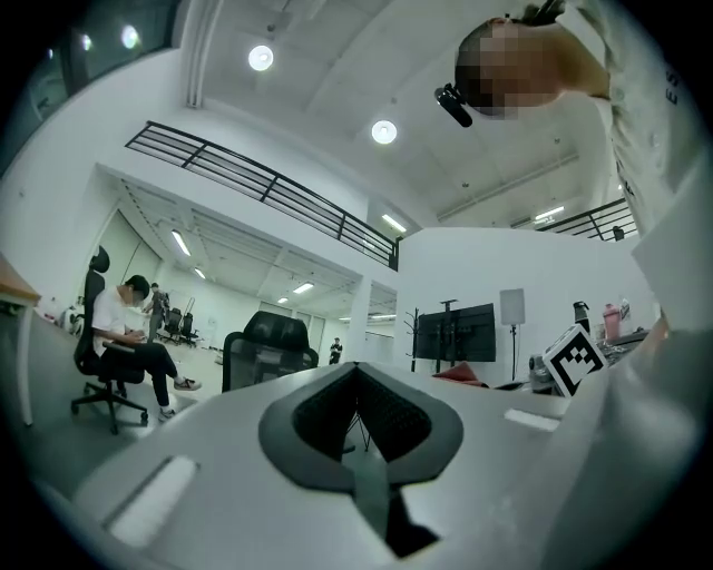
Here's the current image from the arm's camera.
point (360, 196) camera range	3.96 m.
far object point (377, 195) vs point (480, 377)	Point (377, 195).
3D distance between point (360, 196) and point (226, 316)	6.12 m.
proximity winner point (476, 325) vs point (342, 249)	Point (476, 325).
camera-to-point (342, 188) distance	3.63 m.
sensor-to-point (226, 316) distance	5.27 m.
